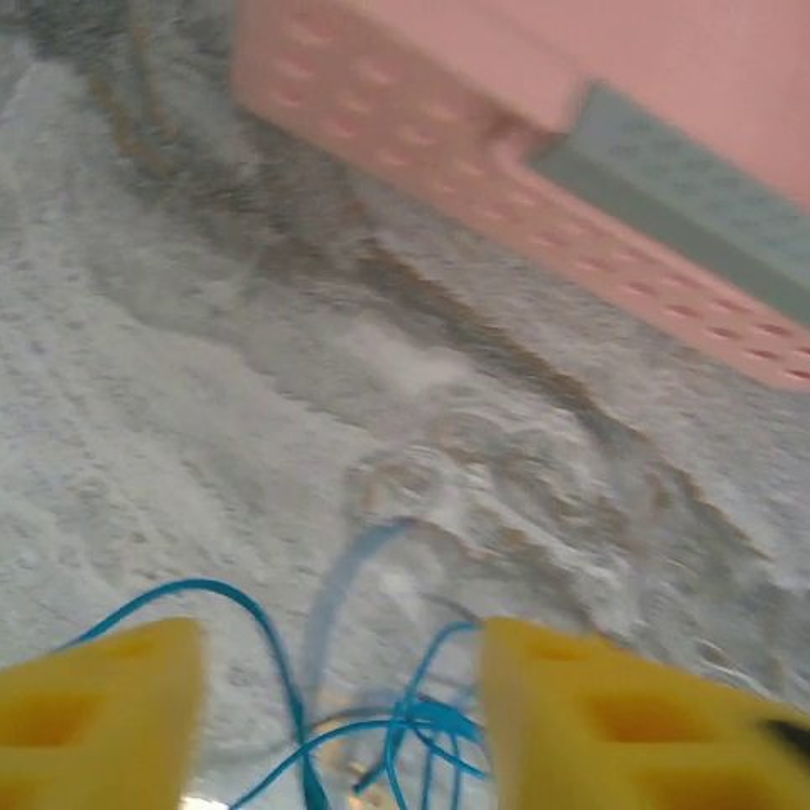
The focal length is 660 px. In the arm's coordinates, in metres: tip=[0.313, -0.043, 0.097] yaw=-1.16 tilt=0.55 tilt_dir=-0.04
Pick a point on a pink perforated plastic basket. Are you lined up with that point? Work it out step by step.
Pink perforated plastic basket: at (432, 93)
Spot straight below the gripper: (257, 553)
Offset right in the picture ≈ 0.022 m
Offset up in the picture ≈ 0.092 m
Picture right, in the arm's axes = (cos(yaw), sin(yaw)) = (cos(-1.16), sin(-1.16)) = (0.399, -0.917)
Picture up, in the arm's axes = (-sin(yaw), cos(yaw)) = (0.917, 0.399)
Move = offset right · picture right + offset up · picture up = 0.022 · (0.399, -0.917) + 0.092 · (0.917, 0.399) = (0.093, 0.017) m
Goal = tip + move = (0.313, -0.043) + (0.093, 0.017) = (0.406, -0.026) m
Length of the move = √(0.093² + 0.017²) = 0.095 m
Lined up (within 0.02 m)? 0.095 ≥ 0.02, so no
